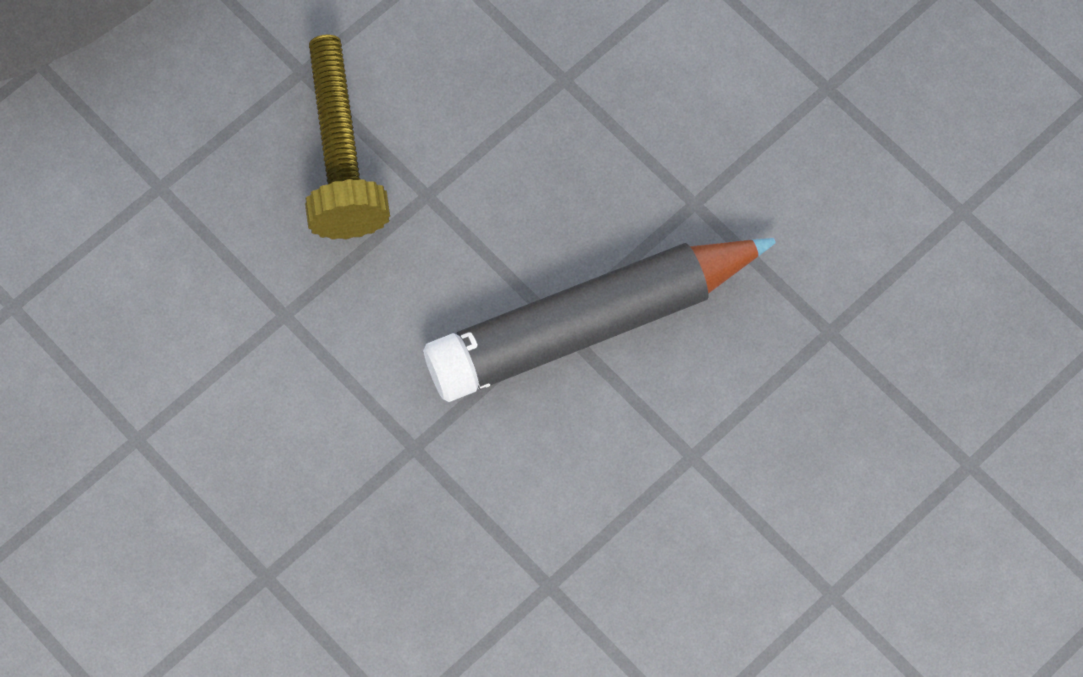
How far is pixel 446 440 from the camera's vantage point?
0.624m

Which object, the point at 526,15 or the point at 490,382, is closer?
the point at 490,382

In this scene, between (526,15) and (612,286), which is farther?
(526,15)

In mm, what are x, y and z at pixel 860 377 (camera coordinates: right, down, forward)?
(73, 9, 630)

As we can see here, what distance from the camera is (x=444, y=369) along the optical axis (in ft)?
2.018

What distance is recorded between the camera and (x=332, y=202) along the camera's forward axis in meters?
0.626

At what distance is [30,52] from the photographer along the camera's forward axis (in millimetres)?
640

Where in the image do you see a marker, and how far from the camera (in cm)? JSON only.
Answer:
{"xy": [584, 315], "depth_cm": 62.0}

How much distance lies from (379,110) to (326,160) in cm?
2.4

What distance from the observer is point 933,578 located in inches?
24.11

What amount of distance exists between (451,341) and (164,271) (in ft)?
0.238

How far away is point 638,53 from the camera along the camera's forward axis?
0.661m

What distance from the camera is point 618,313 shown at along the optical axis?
2.041 feet

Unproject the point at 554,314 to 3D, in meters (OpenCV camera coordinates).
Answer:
(0.003, -0.005, 0.620)

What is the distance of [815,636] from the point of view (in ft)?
1.992

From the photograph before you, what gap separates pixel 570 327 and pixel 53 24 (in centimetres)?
14.3

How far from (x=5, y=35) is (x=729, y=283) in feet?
0.591
